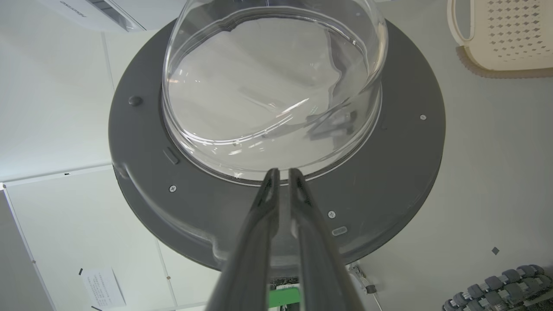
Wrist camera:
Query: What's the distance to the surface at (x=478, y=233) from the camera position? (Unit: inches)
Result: 17.5
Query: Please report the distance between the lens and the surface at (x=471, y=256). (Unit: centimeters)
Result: 44.8
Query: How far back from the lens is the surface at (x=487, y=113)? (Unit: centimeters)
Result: 46.2
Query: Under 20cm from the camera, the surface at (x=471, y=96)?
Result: No.
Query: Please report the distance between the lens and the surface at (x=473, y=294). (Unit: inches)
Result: 14.8
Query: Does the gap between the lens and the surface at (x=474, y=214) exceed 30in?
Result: No.
